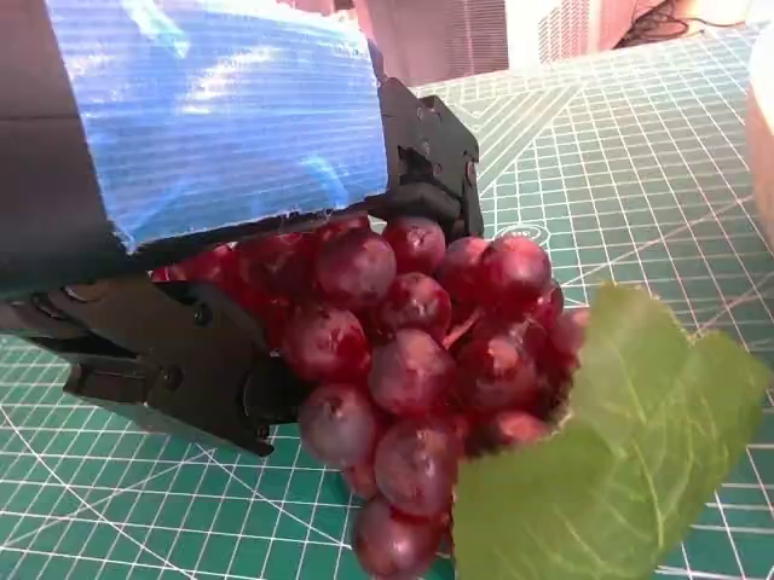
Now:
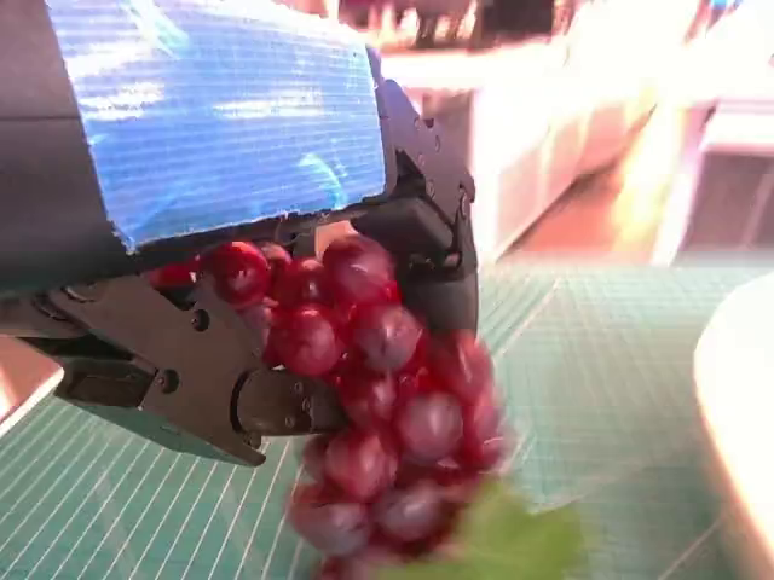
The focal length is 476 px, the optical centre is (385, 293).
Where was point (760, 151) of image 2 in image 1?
out of view
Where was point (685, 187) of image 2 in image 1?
out of view
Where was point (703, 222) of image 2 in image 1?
out of view
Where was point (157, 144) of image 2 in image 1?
on the gripper
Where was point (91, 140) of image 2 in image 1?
on the gripper
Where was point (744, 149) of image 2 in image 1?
out of view
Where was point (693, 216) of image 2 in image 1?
out of view
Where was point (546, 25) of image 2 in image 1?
out of view
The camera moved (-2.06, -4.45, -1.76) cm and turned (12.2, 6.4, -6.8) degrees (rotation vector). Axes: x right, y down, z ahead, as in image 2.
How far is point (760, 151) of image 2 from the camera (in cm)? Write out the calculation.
In image 1: out of view, so can't triangulate
Depth: about 96.7 cm
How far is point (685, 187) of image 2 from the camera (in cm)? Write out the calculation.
In image 1: out of view, so can't triangulate
Depth: about 102.6 cm
